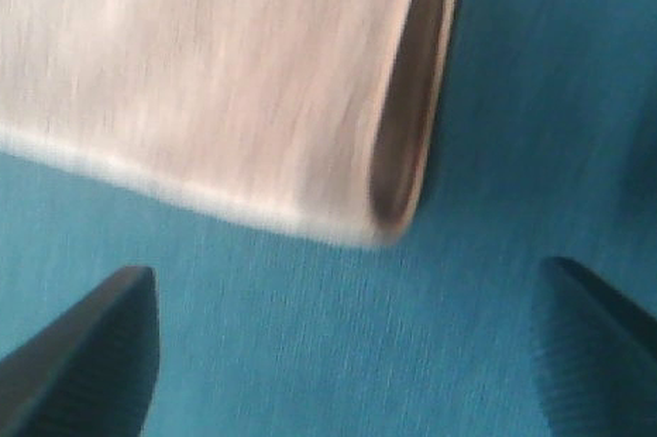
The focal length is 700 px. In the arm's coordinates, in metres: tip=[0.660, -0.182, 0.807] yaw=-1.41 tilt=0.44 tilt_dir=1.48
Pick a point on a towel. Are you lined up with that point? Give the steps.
Towel: at (191, 13)
Going straight down, the gripper lands at: (424, 215)
Gap right in the image ≈ -0.064 m
Gap up in the image ≈ 0.044 m
Image right, in the arm's axes = (cos(yaw), sin(yaw)) = (cos(-1.41), sin(-1.41)) = (0.160, -0.987)
Image up, in the arm's axes = (-sin(yaw), cos(yaw)) = (0.987, 0.160)
Move = gap right × image right + gap up × image up = -0.064 × (0.160, -0.987) + 0.044 × (0.987, 0.160) = (0.033, 0.070) m
Goal = tip + move = (0.660, -0.182) + (0.033, 0.070) = (0.693, -0.112) m
Length of the move = √(0.033² + 0.070²) = 0.077 m
Lined up (within 0.02 m)? 0.077 ≥ 0.02, so no
